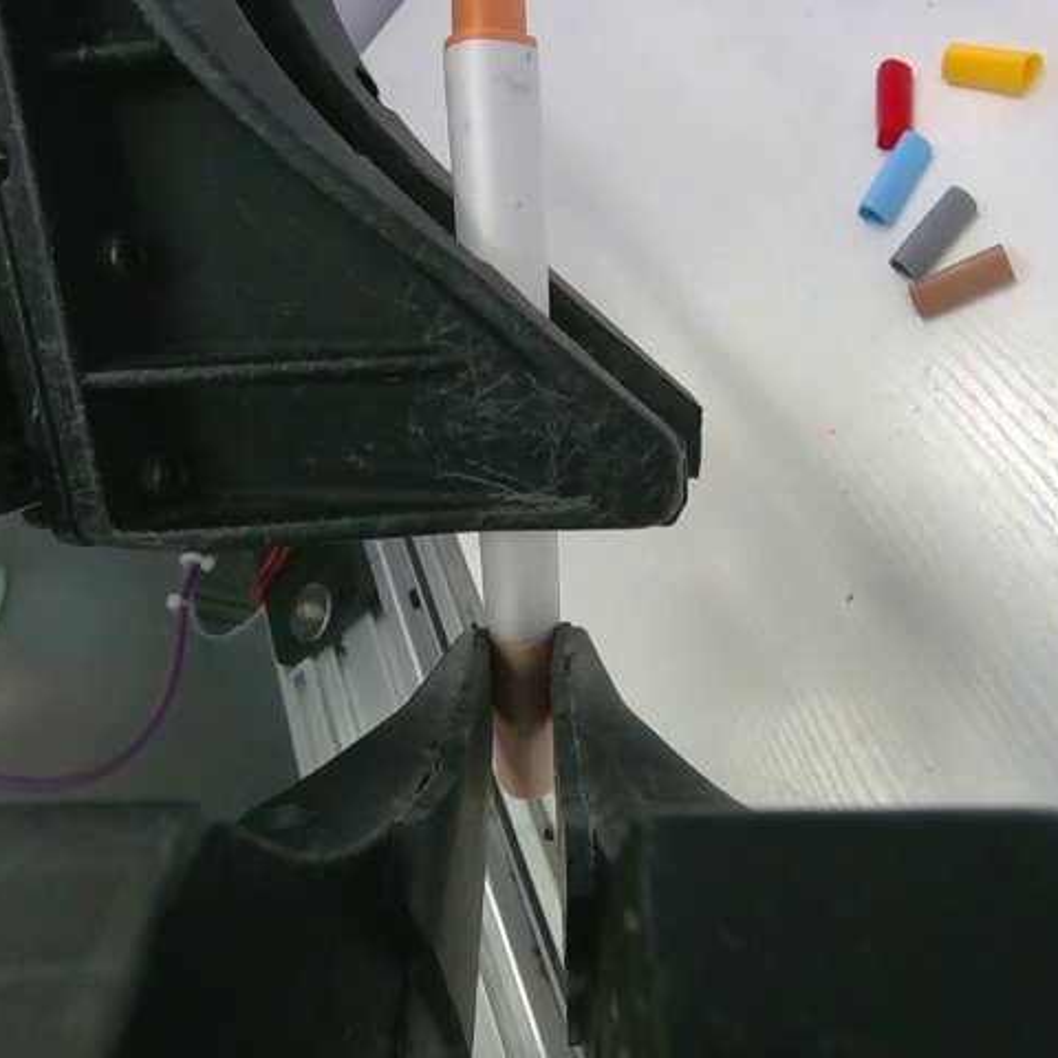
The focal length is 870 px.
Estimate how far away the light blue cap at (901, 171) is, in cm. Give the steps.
Physical size ≈ 3.2 cm
Opposite edges: (872, 222), (921, 138)
Size in pixels = √((921 − 872)² + (222 − 138)²) = 97 px
Depth = focal length × physical size / size in pixels = 870 × 3.2 / 97 = 28.7 cm
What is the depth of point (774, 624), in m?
0.29
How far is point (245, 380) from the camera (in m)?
0.12
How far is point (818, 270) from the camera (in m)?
0.32
